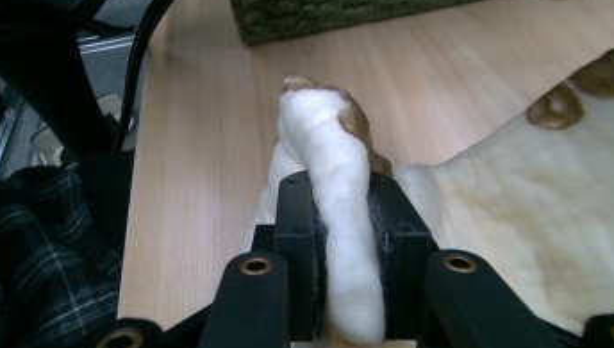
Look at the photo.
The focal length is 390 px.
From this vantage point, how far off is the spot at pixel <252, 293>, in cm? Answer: 6.3 cm
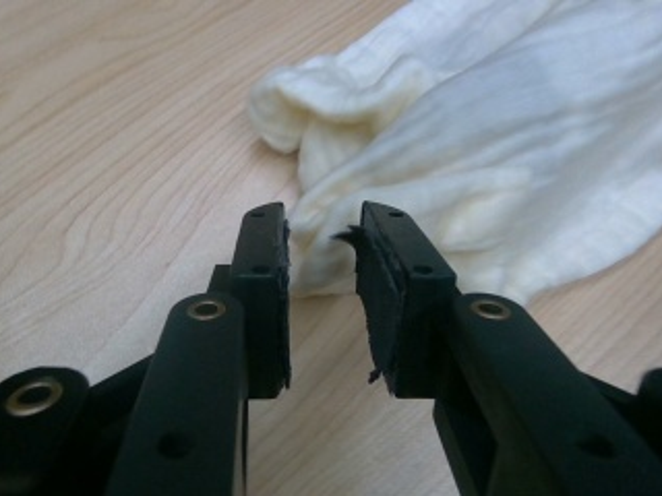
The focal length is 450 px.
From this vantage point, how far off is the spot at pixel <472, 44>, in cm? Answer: 18.8 cm
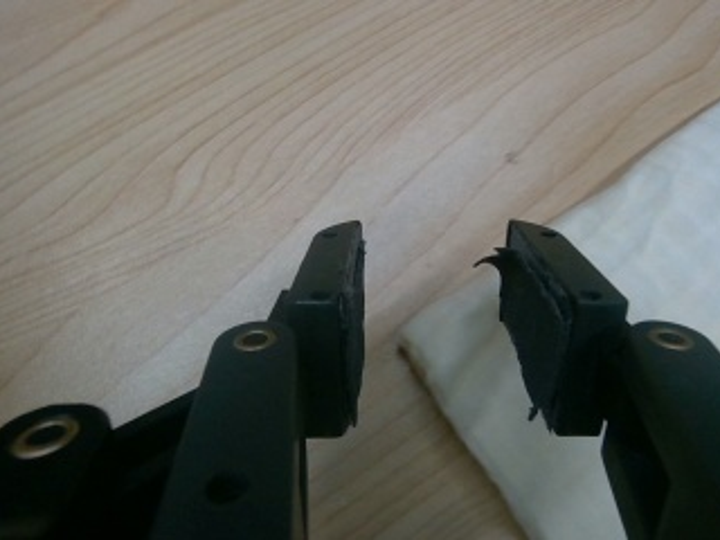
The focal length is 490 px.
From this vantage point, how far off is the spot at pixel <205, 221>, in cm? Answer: 13.4 cm
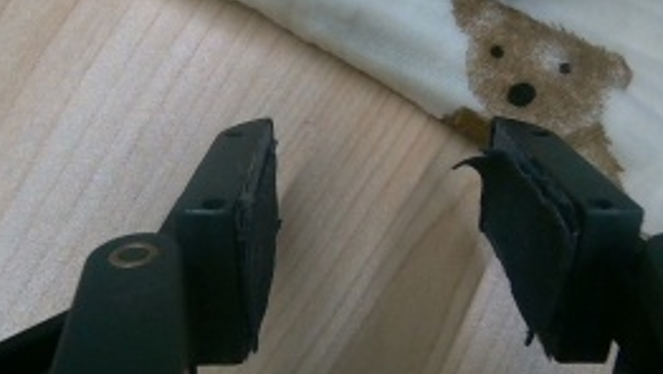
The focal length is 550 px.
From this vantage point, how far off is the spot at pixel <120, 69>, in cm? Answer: 12.0 cm
